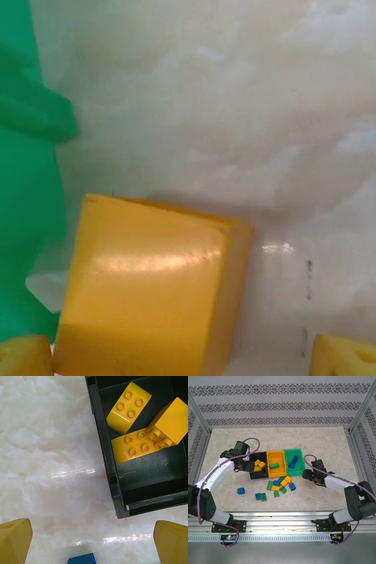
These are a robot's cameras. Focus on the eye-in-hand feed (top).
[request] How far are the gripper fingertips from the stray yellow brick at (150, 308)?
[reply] Roughly 1.4 centimetres
